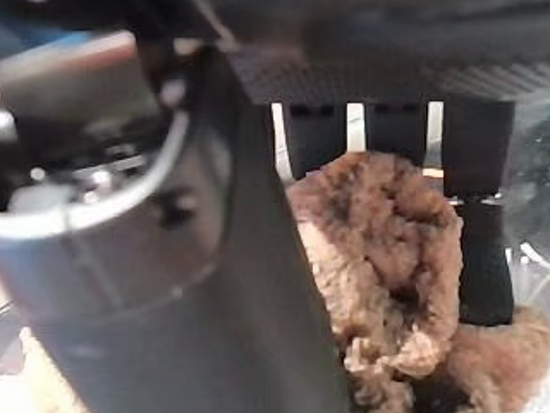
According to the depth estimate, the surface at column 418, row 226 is 9.5 cm from the camera.
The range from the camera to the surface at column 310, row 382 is 6.3 cm.
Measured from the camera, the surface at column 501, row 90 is 7.3 cm away.
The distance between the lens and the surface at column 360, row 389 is 8.3 cm.
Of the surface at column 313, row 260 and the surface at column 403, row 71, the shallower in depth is the surface at column 403, row 71.
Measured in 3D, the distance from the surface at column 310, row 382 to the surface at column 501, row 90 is 5.0 cm.
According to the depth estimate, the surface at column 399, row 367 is 8.5 cm from the camera.
